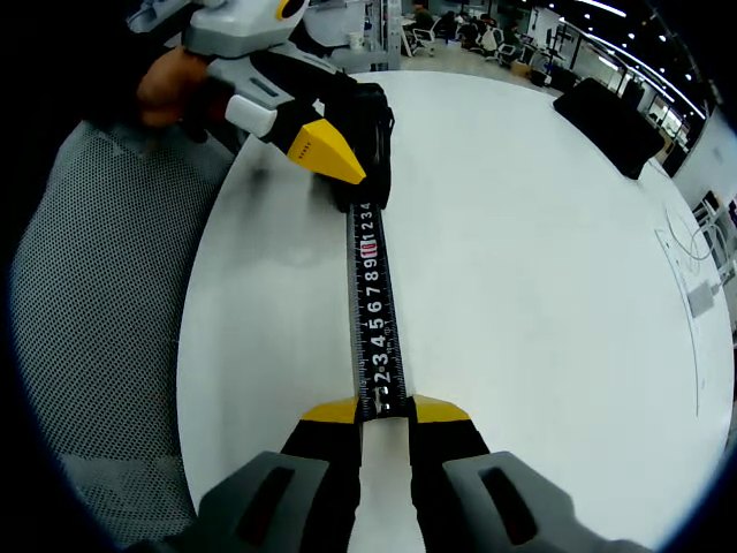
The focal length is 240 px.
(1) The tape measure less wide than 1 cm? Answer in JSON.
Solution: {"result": false}
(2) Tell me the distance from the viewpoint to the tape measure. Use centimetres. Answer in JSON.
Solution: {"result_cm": 11.9}
